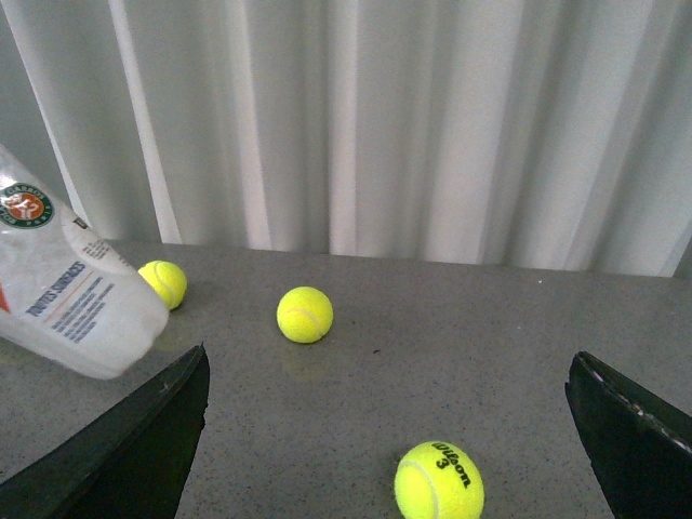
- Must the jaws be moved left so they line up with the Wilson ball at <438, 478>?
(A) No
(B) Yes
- A
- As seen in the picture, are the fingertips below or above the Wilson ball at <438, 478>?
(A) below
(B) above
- B
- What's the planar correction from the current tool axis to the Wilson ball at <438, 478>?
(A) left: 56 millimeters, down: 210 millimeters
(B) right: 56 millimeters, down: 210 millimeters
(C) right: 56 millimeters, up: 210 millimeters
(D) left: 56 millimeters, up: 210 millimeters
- B
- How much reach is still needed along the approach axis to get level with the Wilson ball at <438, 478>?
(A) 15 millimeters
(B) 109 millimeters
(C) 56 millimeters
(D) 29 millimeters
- B
